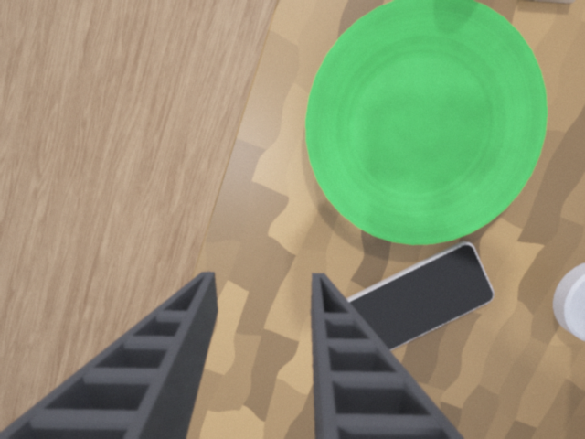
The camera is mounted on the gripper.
nearer the camera? the plate near (426, 120) or point (2, 311)
Answer: The plate near (426, 120)
What depth does the camera see the phone near (425, 295) at? No need to be exact.
Answer: 41 centimeters
Compare point (269, 235) with point (122, 304): which one is closer to the camera?
Answer: Point (269, 235)
Estimate depth: point (521, 16). No need to be exact.
Answer: 37 centimeters
Guess how far point (510, 165) is from the lens. No need to be exact.
Answer: 38 centimeters
Compute the depth of point (313, 236) in camera coordinates. No need to be exact.
Answer: 40 centimeters
I want to know how far point (402, 225) is from the camera. No need to be exact.
Answer: 38 centimeters
Say how far the phone near (425, 295) is from the plate near (426, 120). No need to be exact.
Answer: 19 centimeters
